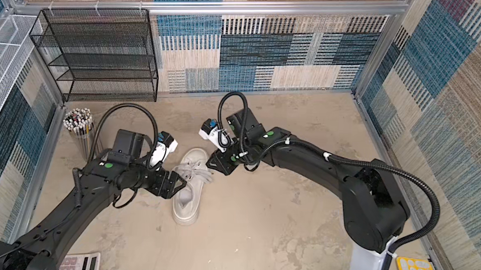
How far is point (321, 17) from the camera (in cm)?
102.2
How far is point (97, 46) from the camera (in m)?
1.10
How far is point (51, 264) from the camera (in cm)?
41.8
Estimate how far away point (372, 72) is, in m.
1.17
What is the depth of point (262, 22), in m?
1.04
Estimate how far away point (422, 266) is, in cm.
81.8
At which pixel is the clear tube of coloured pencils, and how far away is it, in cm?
(79, 122), 90.5 cm
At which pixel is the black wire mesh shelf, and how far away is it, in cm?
(89, 52), 110.5 cm
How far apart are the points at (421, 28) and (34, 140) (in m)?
1.28
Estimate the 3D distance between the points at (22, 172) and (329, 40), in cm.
112.8
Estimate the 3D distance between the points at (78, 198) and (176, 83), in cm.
76.0
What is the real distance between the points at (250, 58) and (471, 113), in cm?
64.8
